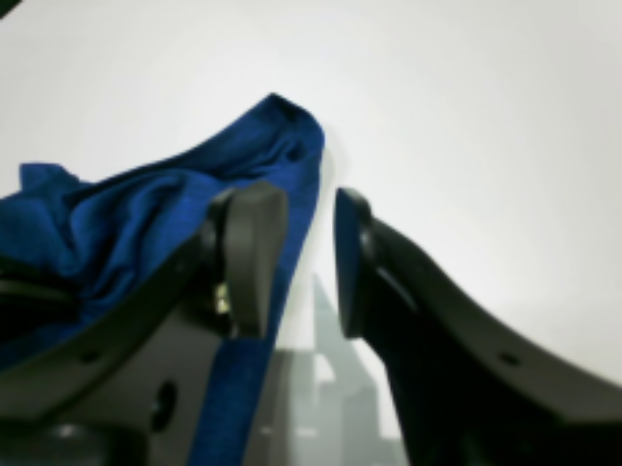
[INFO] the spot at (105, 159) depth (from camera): 25.7 cm.
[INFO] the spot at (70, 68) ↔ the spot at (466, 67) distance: 30.0 cm.
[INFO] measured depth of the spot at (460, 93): 22.4 cm.
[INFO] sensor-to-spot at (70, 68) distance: 28.6 cm.
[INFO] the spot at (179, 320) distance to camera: 7.1 cm.
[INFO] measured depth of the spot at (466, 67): 22.8 cm.
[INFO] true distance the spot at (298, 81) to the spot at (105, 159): 14.8 cm.
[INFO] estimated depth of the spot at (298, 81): 24.7 cm.
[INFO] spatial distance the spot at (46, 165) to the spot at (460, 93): 28.3 cm.
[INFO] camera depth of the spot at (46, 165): 24.9 cm.
